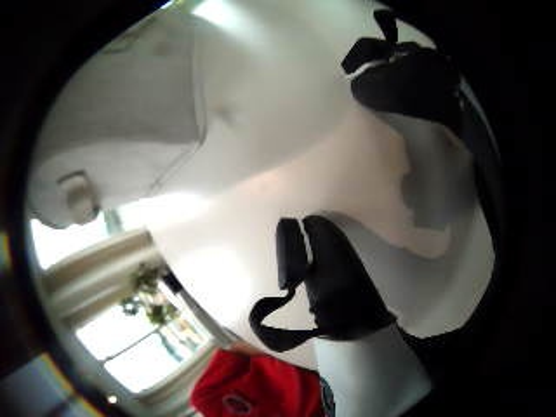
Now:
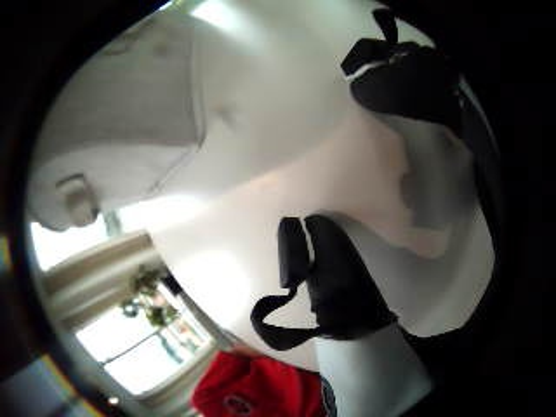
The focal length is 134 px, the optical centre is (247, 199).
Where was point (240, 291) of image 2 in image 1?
[242, 289]
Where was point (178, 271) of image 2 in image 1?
[178, 270]
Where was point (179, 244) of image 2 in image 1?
[180, 241]
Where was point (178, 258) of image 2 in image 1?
[178, 256]
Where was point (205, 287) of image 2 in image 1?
[206, 286]
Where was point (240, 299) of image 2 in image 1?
[241, 298]
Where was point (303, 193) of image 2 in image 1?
moved
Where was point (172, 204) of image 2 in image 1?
[173, 200]
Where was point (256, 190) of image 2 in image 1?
moved
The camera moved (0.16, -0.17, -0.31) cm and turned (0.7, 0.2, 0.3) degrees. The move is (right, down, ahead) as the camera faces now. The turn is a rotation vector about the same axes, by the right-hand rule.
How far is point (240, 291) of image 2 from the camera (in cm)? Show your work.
In image 1: (242, 289)
Lens distortion: too large to triangulate
Depth: about 9.1 cm
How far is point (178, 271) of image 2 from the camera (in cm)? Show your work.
In image 1: (178, 270)
Lens distortion: too large to triangulate
Depth: about 15.7 cm
